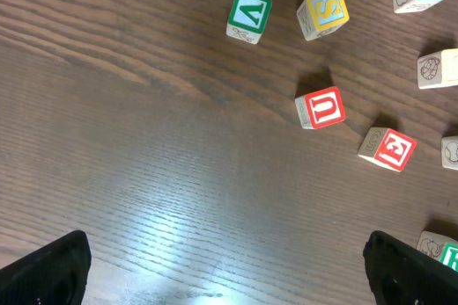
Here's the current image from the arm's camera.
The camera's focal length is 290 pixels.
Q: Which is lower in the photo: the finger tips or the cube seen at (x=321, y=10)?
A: In the photo, the finger tips appear lower than the cube seen at (x=321, y=10).
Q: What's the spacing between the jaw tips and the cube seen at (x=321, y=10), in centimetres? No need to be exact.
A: Measured from the fingertips, the cube seen at (x=321, y=10) is 22 cm away.
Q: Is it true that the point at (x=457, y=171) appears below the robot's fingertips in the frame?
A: No.
